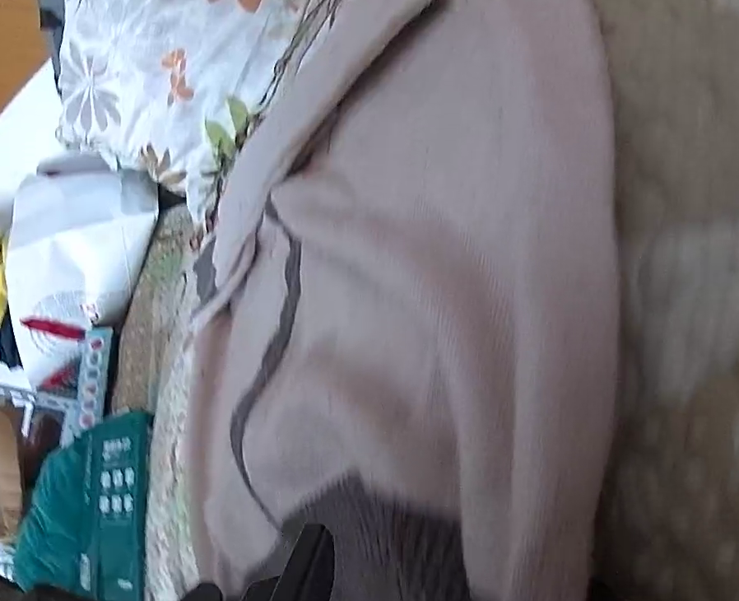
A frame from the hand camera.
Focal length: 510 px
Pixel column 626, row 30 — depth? 10.3 cm.
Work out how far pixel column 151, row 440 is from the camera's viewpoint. 66.7 cm.
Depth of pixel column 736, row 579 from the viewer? 5.8 cm.
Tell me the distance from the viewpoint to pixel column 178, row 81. 57.8 cm.
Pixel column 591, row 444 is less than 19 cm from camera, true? Yes.
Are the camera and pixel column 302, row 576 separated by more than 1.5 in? Yes.
